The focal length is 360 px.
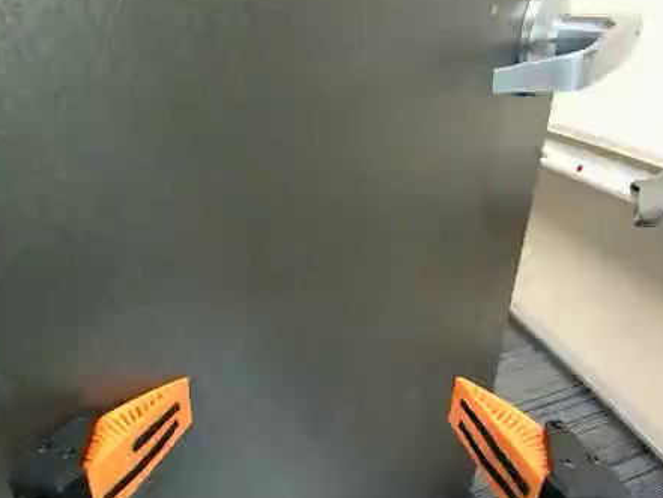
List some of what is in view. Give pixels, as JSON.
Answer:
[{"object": "handle", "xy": [566, 51]}]

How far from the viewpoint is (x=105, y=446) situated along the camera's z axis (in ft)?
0.36

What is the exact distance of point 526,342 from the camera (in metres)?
1.31

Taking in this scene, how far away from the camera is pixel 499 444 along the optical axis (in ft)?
0.42

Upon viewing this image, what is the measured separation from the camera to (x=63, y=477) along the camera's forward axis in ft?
0.32

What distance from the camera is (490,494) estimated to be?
0.89m

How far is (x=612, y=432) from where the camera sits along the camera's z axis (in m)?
0.99

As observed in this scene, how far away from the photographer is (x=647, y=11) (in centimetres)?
77.1

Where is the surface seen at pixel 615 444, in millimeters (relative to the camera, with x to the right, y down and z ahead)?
(793, 544, 963)

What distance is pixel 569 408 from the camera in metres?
1.07
